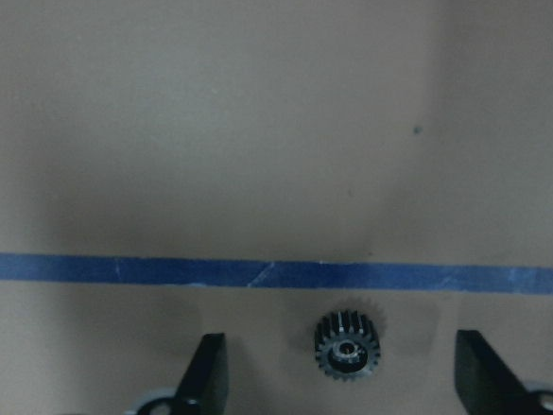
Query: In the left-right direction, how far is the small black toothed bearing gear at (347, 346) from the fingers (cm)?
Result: For the small black toothed bearing gear at (347, 346): 0.2 cm to the right.
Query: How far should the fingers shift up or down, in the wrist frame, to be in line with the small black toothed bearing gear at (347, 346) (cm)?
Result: Moving 0.5 cm up aligns it.
